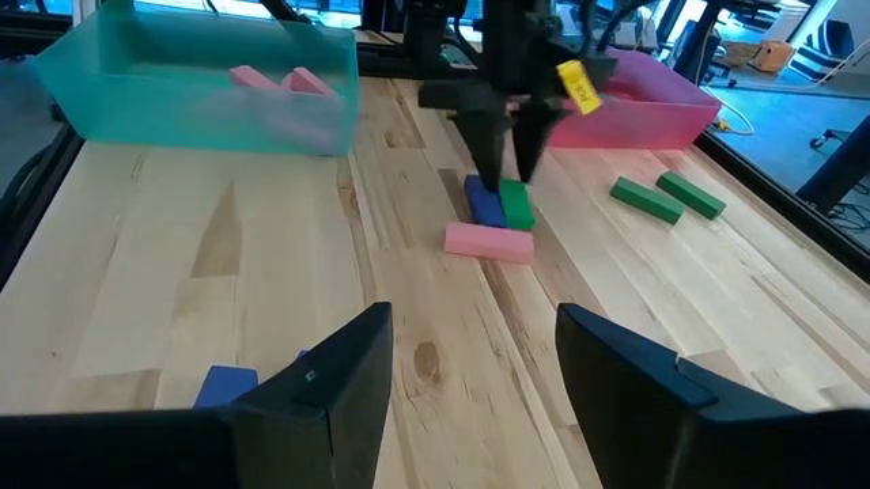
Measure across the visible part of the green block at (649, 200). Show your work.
Real span ≈ 7.2 cm
Opposite edges: (615, 185), (680, 214)
Apparent span = √((680 - 615)² + (214 - 185)²) = 71 px
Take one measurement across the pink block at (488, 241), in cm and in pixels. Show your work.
Real span ≈ 7.2 cm
Opposite edges: (446, 236), (532, 248)
Apparent span = √((532 - 446)² + (248 - 236)²) = 87 px
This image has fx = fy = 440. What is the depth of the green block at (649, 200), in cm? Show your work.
Depth = focal length · real span / apparent span = 440 · 7.2 / 71 = 44.6 cm
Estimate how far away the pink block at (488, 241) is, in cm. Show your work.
Depth = focal length · real span / apparent span = 440 · 7.2 / 87 = 36.4 cm
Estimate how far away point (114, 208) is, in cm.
33.4
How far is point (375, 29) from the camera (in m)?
0.693
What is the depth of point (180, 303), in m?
0.284
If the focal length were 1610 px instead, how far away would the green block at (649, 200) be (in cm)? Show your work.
Depth = focal length · real span / apparent span = 1610 · 7.2 / 71 = 163.3 cm
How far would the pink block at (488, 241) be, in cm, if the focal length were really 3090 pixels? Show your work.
Depth = focal length · real span / apparent span = 3090 · 7.2 / 87 = 255.7 cm
